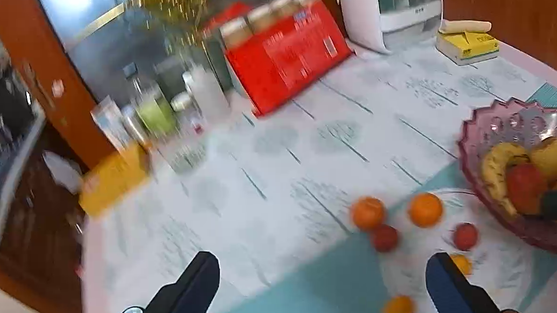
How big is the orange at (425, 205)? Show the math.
Real size ≈ 4.3 cm
Edge pixels: (425, 193), (425, 227)
Apparent size = 227 - 193 = 34 px
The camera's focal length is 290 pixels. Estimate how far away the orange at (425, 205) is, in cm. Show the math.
Distance from the camera = focal length · real size / apparent size = 290 · 4.3 / 34 = 36.7 cm
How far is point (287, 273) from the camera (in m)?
0.360
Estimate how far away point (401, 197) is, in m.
0.400
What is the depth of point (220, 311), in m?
0.337
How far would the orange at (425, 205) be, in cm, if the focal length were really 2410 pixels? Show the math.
Distance from the camera = focal length · real size / apparent size = 2410 · 4.3 / 34 = 304.8 cm
